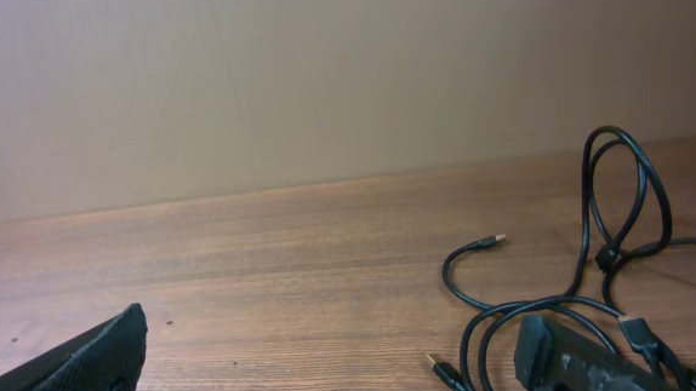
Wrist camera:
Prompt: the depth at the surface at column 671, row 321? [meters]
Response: Approximately 0.305 meters

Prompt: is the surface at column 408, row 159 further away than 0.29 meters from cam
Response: Yes

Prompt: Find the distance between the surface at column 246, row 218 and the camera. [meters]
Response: Approximately 0.569 meters

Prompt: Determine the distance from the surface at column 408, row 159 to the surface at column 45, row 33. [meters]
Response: Approximately 0.570 meters

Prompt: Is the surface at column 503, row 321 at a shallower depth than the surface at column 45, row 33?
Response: Yes

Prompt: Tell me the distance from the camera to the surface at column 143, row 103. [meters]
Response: Approximately 0.596 meters

